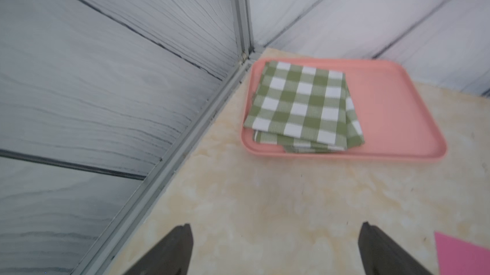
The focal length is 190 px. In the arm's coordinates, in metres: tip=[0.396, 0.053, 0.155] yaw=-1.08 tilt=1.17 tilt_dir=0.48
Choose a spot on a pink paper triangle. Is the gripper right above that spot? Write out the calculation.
Pink paper triangle: at (469, 263)
Spot straight below the gripper: (265, 261)
Offset right in the image ≈ 0.216 m
Offset up in the image ≈ -0.002 m
Image right, in the arm's axes = (cos(yaw), sin(yaw)) = (cos(-1.08), sin(-1.08)) = (0.471, -0.882)
Image up, in the arm's axes = (-sin(yaw), cos(yaw)) = (0.882, 0.471)
Move = offset right · image right + offset up · image up = 0.216 · (0.471, -0.882) + (-0.002) · (0.882, 0.471) = (0.100, -0.191) m
Target = tip + move = (0.396, 0.053) + (0.100, -0.191) = (0.496, -0.138) m
Length of the move = √(0.100² + (-0.191)²) = 0.216 m
Lined up (within 0.02 m)? 0.216 ≥ 0.02, so no
